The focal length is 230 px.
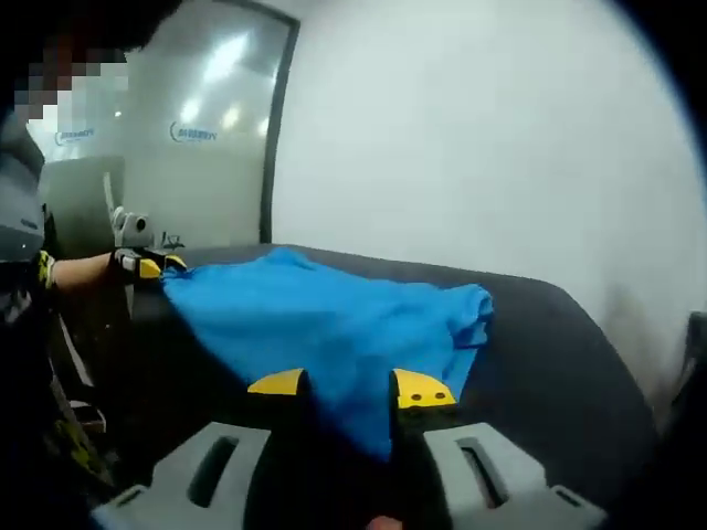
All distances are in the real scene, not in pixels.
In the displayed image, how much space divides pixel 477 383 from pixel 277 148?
1289 mm

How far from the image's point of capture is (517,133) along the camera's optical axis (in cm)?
44.5

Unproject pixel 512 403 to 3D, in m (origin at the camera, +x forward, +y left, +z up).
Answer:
(0.100, -0.100, -0.087)

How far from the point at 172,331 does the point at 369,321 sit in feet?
0.574

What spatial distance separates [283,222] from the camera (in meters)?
1.117

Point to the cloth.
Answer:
[331, 320]

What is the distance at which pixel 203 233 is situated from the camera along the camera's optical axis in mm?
947

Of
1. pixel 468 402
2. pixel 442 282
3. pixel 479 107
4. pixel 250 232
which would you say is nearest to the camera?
pixel 468 402

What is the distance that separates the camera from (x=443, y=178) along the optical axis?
618 mm

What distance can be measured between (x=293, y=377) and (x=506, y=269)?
2.075 ft

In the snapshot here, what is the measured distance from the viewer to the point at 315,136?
0.923 meters

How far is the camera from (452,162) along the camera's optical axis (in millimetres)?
593

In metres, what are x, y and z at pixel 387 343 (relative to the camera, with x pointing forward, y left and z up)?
(0.146, -0.024, -0.053)

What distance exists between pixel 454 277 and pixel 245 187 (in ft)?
3.475

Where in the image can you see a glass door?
[188, 144]

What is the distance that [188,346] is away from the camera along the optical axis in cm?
14.2

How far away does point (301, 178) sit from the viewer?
1004 mm

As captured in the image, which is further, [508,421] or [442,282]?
[442,282]

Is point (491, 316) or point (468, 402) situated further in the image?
point (491, 316)
